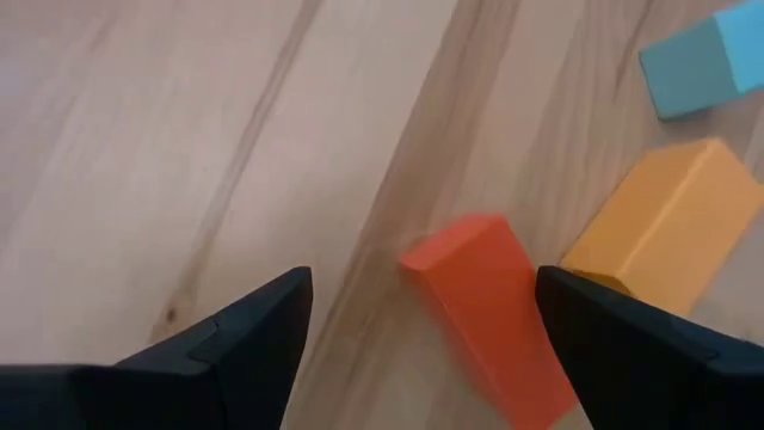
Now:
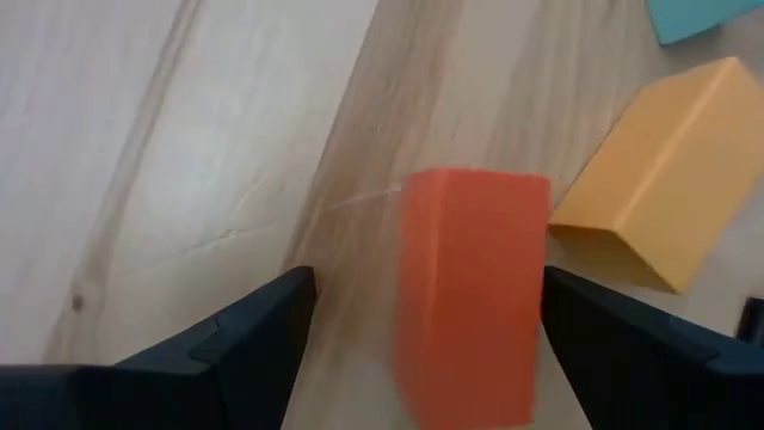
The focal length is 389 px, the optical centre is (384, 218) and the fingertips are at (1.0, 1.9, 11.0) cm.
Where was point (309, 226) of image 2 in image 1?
[360, 261]
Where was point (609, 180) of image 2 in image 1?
[614, 234]
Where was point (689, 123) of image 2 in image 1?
[679, 191]
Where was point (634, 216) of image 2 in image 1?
[634, 266]
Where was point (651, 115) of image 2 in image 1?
[650, 179]
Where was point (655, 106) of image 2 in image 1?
[654, 172]
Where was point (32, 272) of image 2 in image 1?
[136, 290]
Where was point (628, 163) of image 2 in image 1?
[630, 220]
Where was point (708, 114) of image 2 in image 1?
[694, 184]
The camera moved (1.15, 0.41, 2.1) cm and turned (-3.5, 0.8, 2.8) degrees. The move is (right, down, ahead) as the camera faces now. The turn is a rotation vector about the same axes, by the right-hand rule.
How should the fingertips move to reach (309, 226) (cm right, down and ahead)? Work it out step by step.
In image 1: (360, 261)
Lens distortion: small
With the camera's turn undone = (360, 261) rotated by (3.5, -0.8, -2.8) degrees = (356, 238)
Shift in x = 356 - 309 = 47 px
Pixels from centre = 356 - 384 = -28 px
Depth = (focal length * move right - pixels from centre * move ahead) / shift = (389 * 1.15 - (-28) * 2.1) / 47 = (447.35 - (-58.8)) / 47 = 506.15 / 47 = 10.8 cm
Right of the camera = (x - centre x) * depth / focal length = (309 - 384) * 10.8 / 389 = -2.1 cm
Down from the camera = (y - centre y) * depth / focal length = (226 - 218) * 10.8 / 389 = 0.2 cm
From the fingertips = (right, down, depth) - fingertips = (-2.1, 0.2, 10.8) - (1.0, 1.9, 11.0) = (-3.1, -1.7, -0.2) cm
Between the fingers? maybe
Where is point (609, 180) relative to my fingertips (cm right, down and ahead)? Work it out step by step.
In image 1: (614, 234)
Lens distortion: small
With the camera's turn undone = (614, 234) rotated by (3.5, -0.8, -2.8) degrees = (607, 199)
Shift in y = 199 - 180 = 19 px
Pixels from centre = 199 - 218 = -19 px
Depth = (focal length * move down - pixels from centre * move ahead) / shift = (389 * 0.41 - (-19) * 2.1) / 19 = (159.49 - (-39.9)) / 19 = 199.39 / 19 = 10.5 cm
Right of the camera = (x - centre x) * depth / focal length = (609 - 384) * 10.5 / 389 = 6.1 cm
Down from the camera = (y - centre y) * depth / focal length = (180 - 218) * 10.5 / 389 = -1.0 cm
From the fingertips = (right, down, depth) - fingertips = (6.1, -1.0, 10.5) - (1.0, 1.9, 11.0) = (5.1, -2.9, -0.5) cm
Between the fingers? no
